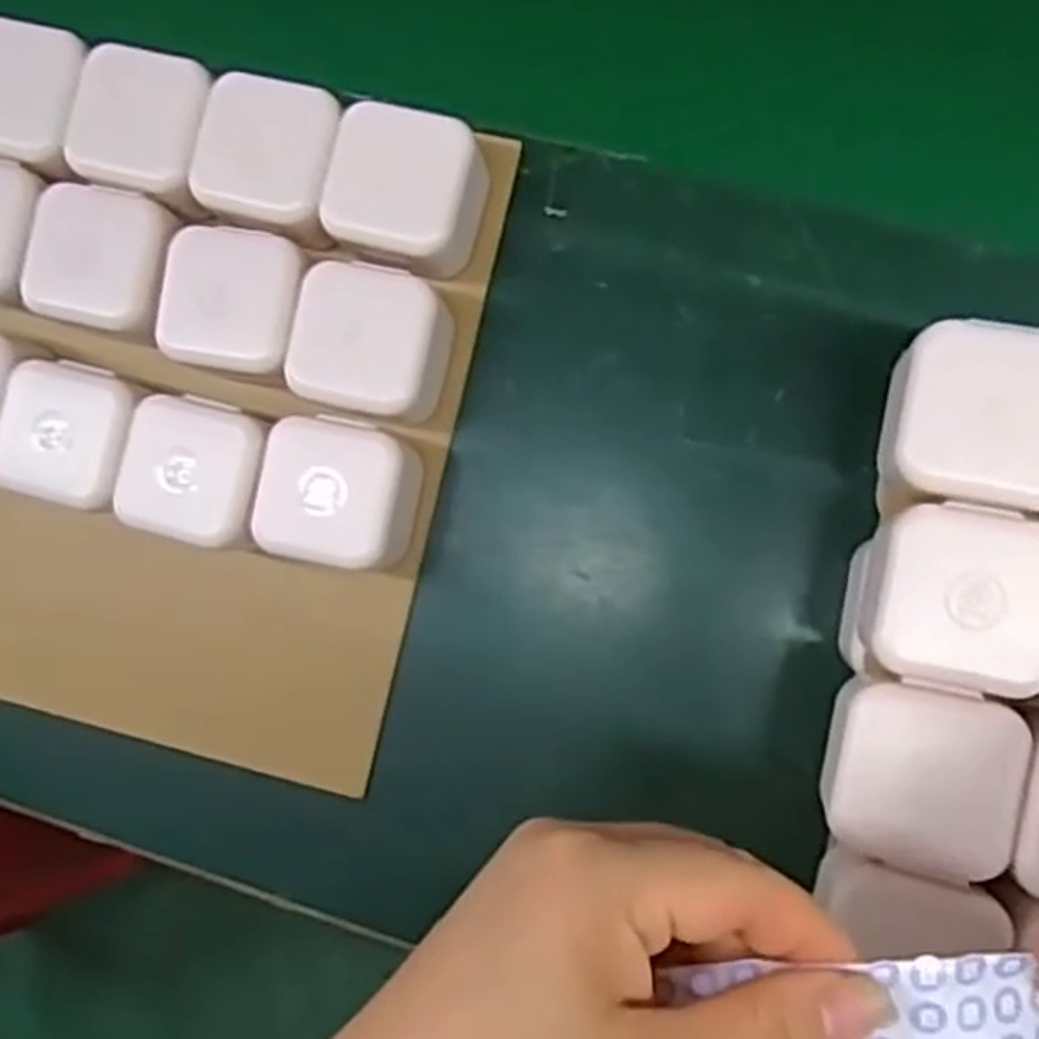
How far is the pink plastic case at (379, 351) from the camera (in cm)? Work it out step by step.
Edges: (292, 323), (449, 358)
Physical size ≈ 6.2 cm
Size in the image = √((449 − 292)² + (358 − 323)²) = 161 px
Focal length ≈ 1090 px
Distance = focal length × physical size ÷ size in the image = 1090 × 6.2 ÷ 161 = 42.0 cm
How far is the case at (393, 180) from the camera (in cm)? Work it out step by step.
Edges: (327, 170), (483, 209)
Physical size ≈ 6.4 cm
Size in the image = √((483 − 327)² + (209 − 170)²) = 161 px
Distance = focal length × physical size ÷ size in the image = 1090 × 6.4 ÷ 161 = 43.3 cm
